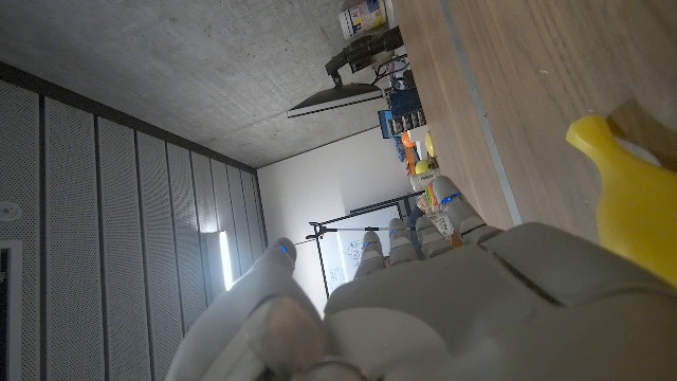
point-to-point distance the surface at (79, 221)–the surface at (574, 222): 169.2 centimetres.
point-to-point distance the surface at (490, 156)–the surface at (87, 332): 162.3 centimetres.
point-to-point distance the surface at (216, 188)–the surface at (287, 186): 74.1 centimetres.
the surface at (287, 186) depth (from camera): 258.3 centimetres.
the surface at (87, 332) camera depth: 104.8 centimetres.
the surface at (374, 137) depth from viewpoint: 239.6 centimetres.
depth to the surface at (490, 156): 26.1 centimetres.
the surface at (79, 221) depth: 111.5 centimetres.
